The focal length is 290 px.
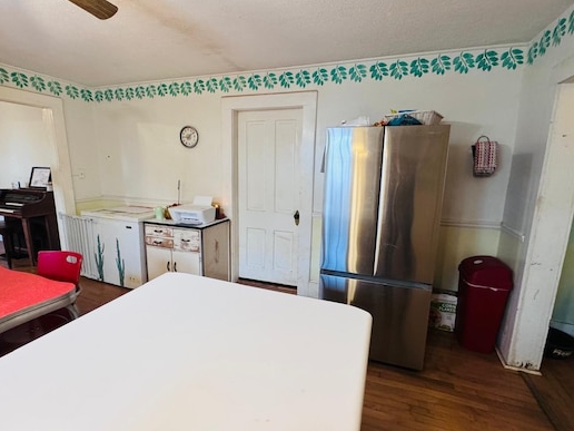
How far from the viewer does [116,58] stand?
2.58 metres

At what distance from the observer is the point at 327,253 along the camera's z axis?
85.2 inches

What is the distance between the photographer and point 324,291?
7.21 feet

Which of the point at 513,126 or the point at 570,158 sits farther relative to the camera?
the point at 513,126

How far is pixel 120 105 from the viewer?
349cm

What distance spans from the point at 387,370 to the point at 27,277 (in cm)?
239

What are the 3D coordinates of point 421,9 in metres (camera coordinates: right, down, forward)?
(0.80, -1.23, 1.76)

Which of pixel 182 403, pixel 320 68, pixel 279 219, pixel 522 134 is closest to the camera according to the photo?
pixel 182 403

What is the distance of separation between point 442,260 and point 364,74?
1.79m

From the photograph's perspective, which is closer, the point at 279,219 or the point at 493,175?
the point at 493,175

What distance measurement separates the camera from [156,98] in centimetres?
334

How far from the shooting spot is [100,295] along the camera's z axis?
10.0 feet

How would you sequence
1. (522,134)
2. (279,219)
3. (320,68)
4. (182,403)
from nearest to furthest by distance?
(182,403)
(522,134)
(320,68)
(279,219)

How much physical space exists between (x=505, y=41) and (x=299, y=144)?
1777mm

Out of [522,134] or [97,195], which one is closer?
[522,134]

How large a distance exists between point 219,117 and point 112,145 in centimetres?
157

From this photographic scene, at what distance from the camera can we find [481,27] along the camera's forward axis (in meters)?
1.97

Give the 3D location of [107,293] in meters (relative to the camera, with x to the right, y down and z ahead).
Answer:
(-1.95, 0.85, 3.11)

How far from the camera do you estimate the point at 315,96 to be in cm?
276

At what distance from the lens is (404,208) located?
1.94m

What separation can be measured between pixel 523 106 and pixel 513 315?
1.55 meters

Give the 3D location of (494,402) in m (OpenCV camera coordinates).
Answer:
(1.29, 1.16, 1.83)

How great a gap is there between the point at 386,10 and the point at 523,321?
2224 mm
